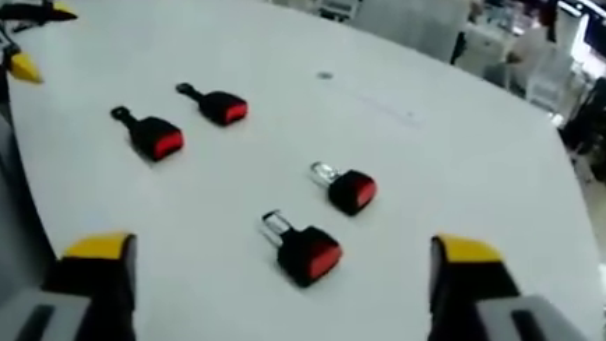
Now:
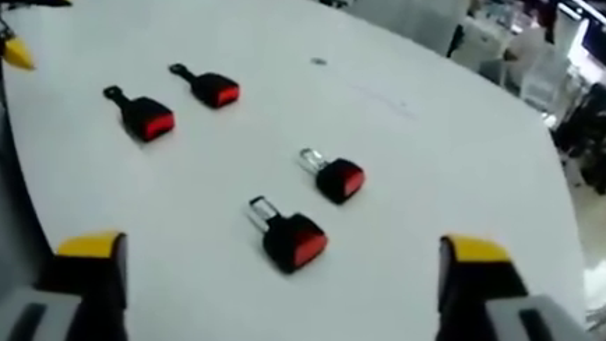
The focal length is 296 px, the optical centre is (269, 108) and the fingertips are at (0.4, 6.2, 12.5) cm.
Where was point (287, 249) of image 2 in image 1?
[302, 263]
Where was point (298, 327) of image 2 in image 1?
[315, 340]
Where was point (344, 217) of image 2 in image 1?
[357, 228]
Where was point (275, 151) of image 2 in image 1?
[285, 166]
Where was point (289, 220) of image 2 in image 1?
[303, 233]
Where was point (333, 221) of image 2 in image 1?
[346, 233]
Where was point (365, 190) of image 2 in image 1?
[377, 201]
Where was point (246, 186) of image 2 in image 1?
[257, 202]
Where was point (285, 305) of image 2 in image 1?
[300, 319]
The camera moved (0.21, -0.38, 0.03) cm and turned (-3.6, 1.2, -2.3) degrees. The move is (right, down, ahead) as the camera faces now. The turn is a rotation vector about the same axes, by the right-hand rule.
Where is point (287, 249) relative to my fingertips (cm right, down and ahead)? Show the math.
Same point in image 1: (302, 263)
Lens distortion: too large to triangulate
Estimated depth ≈ 23.9 cm
Right of the camera ≈ 1.6 cm
Down from the camera ≈ 12.4 cm
Offset = (right, down, depth) − fingertips = (1.6, 12.4, 23.9) − (0.4, 6.2, 12.5) = (1.2, 6.2, 11.4) cm
Between the fingers? no
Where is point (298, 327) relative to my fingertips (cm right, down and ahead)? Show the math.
Same point in image 1: (315, 340)
Lens distortion: too large to triangulate
Estimated depth ≈ 19.7 cm
Right of the camera ≈ 2.4 cm
Down from the camera ≈ 18.3 cm
Offset = (right, down, depth) − fingertips = (2.4, 18.3, 19.7) − (0.4, 6.2, 12.5) = (2.0, 12.1, 7.2) cm
Between the fingers? no
